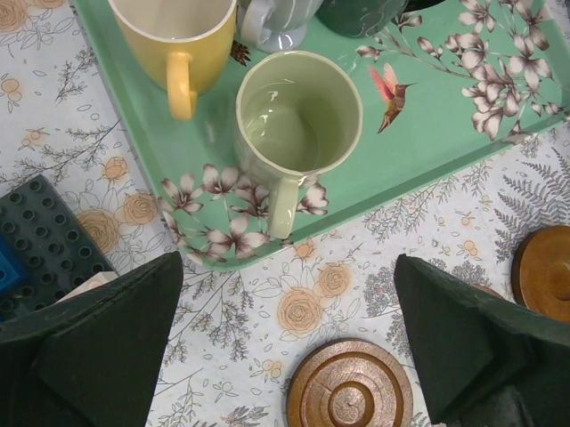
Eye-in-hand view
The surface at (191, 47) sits 0.241m from the camera.
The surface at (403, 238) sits 0.357m from the camera.
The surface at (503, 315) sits 0.084m from the camera.
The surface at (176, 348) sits 0.310m from the camera.
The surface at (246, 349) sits 0.319m from the camera.
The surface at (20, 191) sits 0.298m from the camera.
